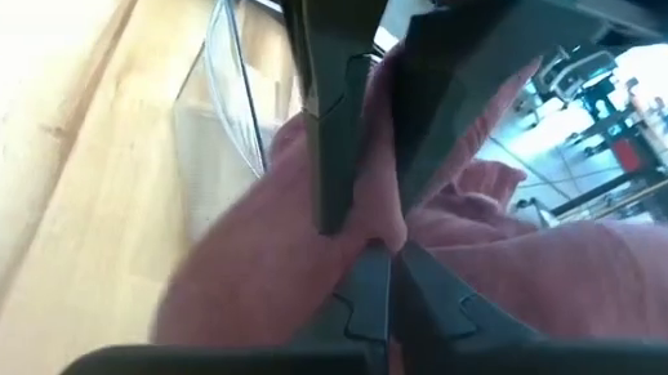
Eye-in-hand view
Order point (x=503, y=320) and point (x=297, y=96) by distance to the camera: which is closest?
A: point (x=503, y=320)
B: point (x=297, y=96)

A

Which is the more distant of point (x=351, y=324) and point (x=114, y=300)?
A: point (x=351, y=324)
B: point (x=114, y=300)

B

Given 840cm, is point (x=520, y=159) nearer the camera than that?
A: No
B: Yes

B

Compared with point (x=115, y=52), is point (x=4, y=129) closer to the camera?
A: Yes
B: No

A

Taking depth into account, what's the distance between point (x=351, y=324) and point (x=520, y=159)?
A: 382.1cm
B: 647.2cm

A

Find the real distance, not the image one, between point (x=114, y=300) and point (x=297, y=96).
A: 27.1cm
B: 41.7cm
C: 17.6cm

A

